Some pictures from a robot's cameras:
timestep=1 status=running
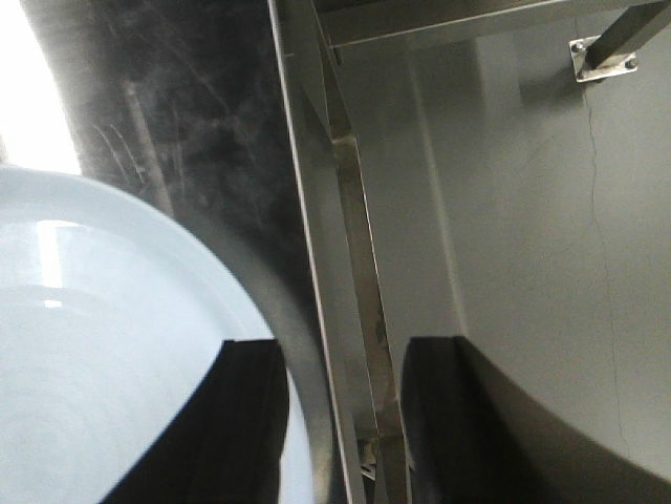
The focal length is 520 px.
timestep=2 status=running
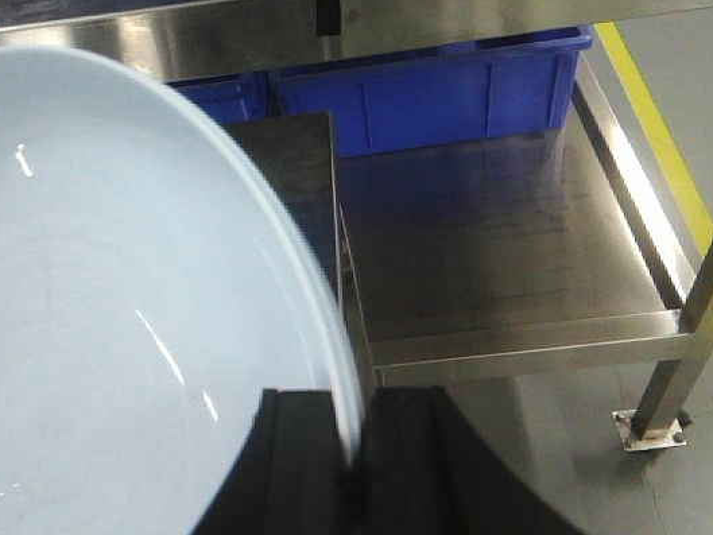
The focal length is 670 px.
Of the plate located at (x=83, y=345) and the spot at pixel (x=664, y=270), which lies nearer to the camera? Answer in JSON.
{"value": "plate located at (x=83, y=345)"}

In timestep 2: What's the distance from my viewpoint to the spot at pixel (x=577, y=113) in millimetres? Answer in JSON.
{"value_mm": 1137}

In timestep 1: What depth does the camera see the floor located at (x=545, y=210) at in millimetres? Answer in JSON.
{"value_mm": 923}

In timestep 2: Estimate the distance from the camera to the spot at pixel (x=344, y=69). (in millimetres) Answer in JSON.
{"value_mm": 986}

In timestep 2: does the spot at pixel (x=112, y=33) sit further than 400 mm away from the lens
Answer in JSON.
{"value": true}

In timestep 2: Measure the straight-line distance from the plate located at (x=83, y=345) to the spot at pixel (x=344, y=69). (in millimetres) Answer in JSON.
{"value_mm": 880}

